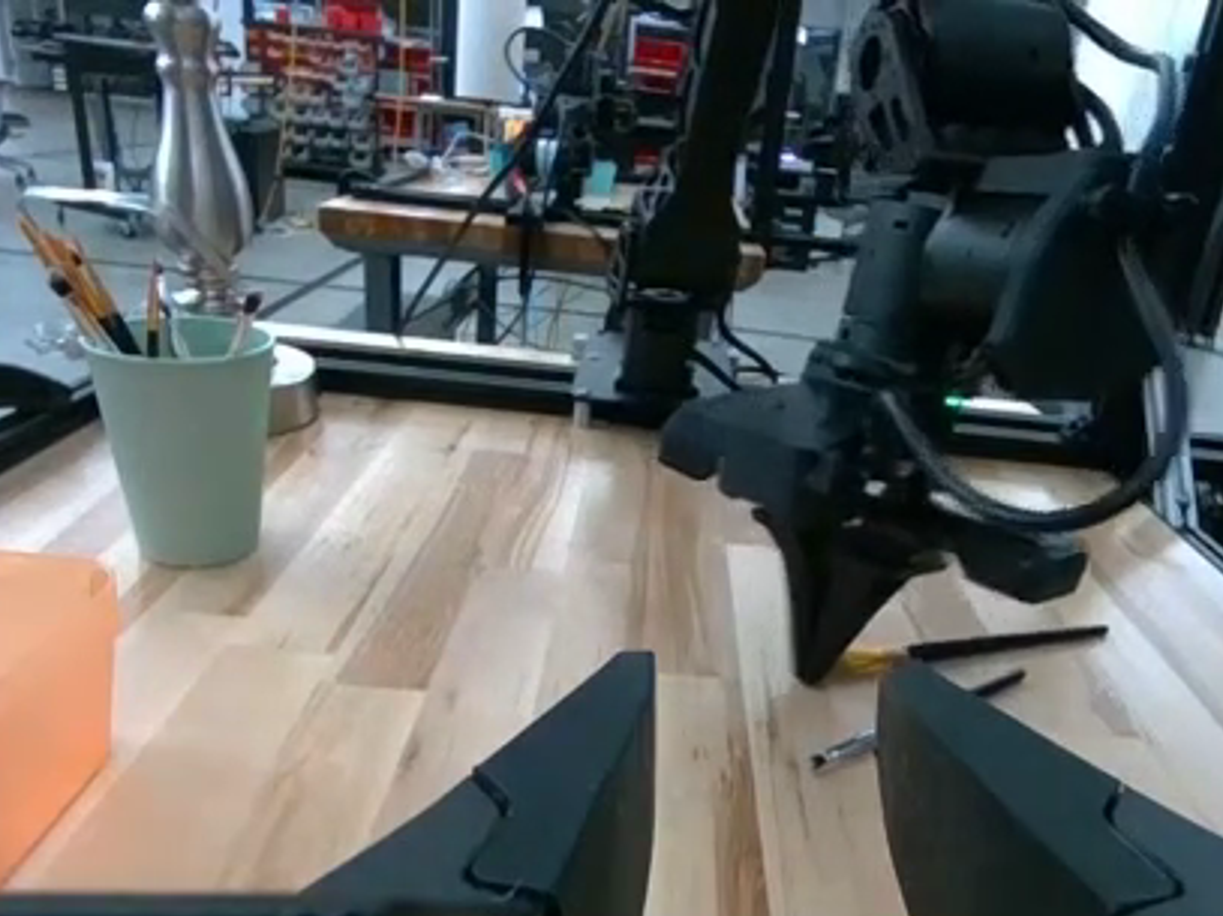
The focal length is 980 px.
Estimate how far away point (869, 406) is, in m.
0.38
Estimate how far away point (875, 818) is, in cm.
36.6
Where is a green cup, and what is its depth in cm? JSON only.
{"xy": [184, 403], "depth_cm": 43.4}
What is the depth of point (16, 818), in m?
0.29
